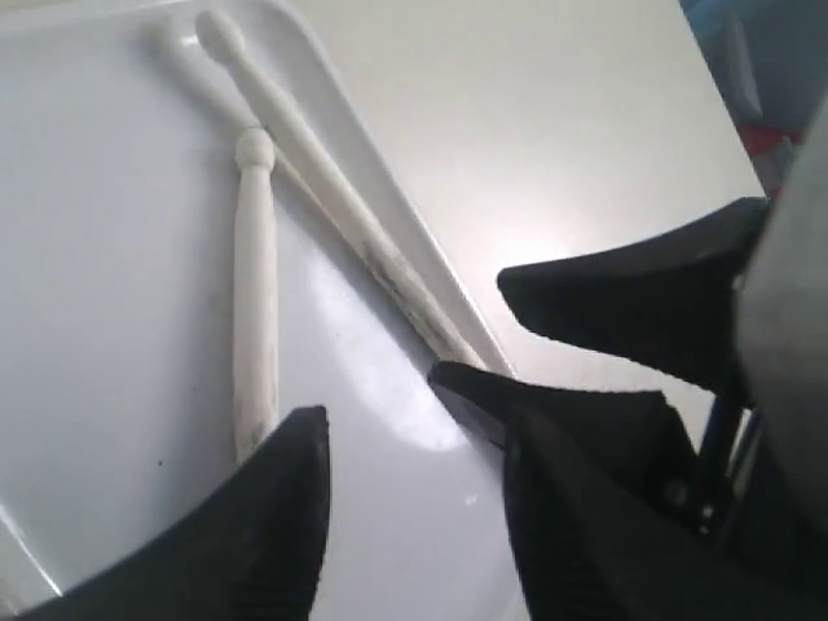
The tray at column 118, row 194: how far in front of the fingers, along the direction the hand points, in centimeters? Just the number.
9.4
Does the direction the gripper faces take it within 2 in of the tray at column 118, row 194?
No.
